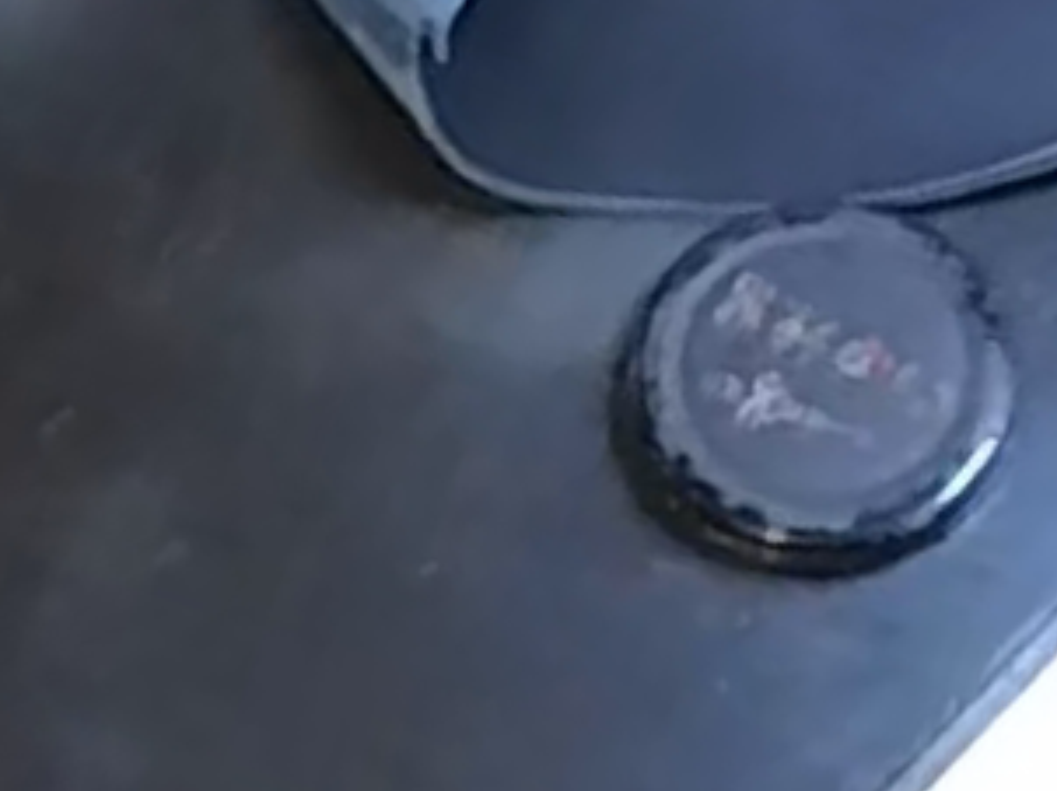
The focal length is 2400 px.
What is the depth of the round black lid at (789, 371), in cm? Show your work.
Endpoints: (613, 391), (1014, 391)
Real size ≈ 6.8 cm
Size in pixels = 1014 - 613 = 401 px
Depth = focal length × real size / size in pixels = 2400 × 6.8 / 401 = 40.7 cm
